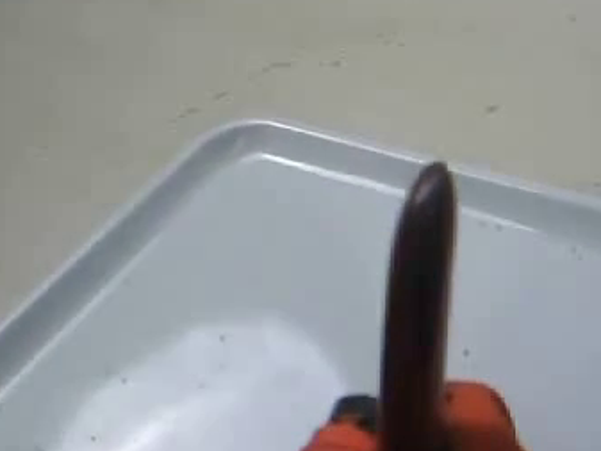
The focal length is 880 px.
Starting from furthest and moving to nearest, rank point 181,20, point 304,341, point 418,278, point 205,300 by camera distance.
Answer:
point 181,20, point 205,300, point 304,341, point 418,278

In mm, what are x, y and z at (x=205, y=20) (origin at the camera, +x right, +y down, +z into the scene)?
(-54, -118, 516)

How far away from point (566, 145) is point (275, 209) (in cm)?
12.7

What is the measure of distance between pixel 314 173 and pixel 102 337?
0.112 meters

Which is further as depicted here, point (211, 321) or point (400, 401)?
point (211, 321)

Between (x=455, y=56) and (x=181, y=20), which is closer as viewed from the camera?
(x=455, y=56)

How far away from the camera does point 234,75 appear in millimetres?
466

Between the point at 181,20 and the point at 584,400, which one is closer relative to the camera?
the point at 584,400

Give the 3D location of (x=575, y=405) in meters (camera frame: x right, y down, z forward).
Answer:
(0.087, 0.057, 0.272)

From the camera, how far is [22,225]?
1.359ft

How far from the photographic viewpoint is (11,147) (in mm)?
464

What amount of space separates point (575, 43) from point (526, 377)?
20.0cm

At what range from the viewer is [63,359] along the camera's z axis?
0.346 meters

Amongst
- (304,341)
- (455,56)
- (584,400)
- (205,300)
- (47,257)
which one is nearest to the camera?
(584,400)

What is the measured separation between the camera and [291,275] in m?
0.348

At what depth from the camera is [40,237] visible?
1.328ft

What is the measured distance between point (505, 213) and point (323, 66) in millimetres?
153

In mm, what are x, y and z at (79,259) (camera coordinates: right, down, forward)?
(-89, 14, 371)

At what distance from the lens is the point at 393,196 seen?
365mm

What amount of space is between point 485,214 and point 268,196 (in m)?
0.097

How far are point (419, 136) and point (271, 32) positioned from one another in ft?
0.445

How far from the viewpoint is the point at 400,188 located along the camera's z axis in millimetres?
366

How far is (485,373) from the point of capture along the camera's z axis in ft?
0.950
